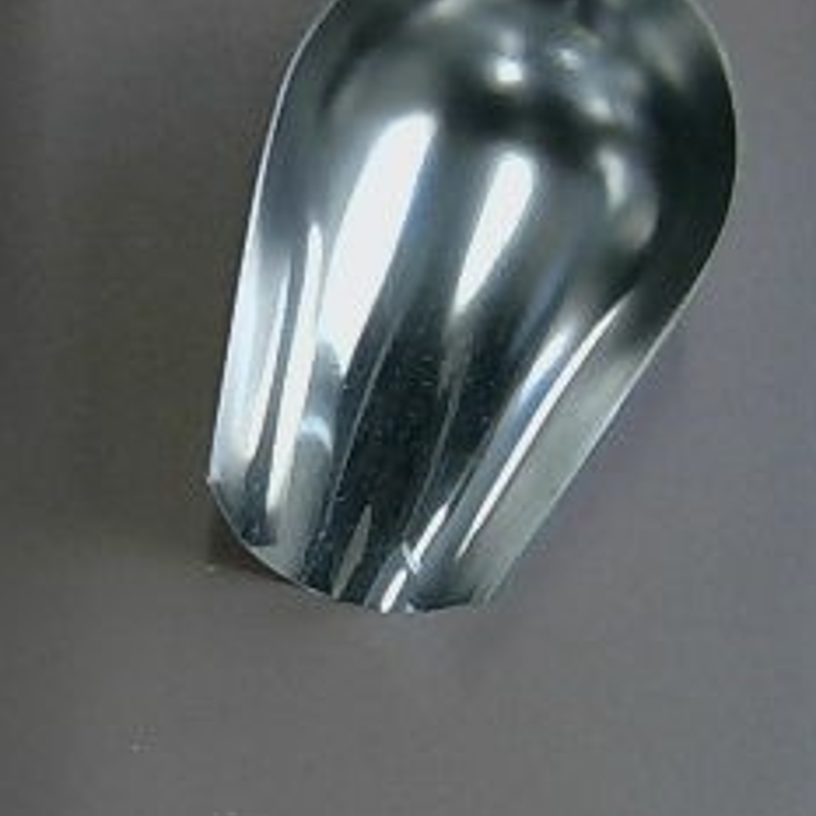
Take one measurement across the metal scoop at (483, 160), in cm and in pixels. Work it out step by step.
Physical size ≈ 9.6 cm
Endpoints: (278, 102), (719, 228)
Size in pixels = √((719 − 278)² + (228 − 102)²) = 459 px
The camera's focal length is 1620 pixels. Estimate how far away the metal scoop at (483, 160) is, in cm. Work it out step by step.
Distance = focal length × physical size / size in pixels = 1620 × 9.6 / 459 = 33.9 cm
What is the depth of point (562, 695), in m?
0.37
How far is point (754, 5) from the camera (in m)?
0.38
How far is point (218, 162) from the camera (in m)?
0.38
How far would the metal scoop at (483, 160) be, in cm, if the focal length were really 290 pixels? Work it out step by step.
Distance = focal length × physical size / size in pixels = 290 × 9.6 / 459 = 6.1 cm
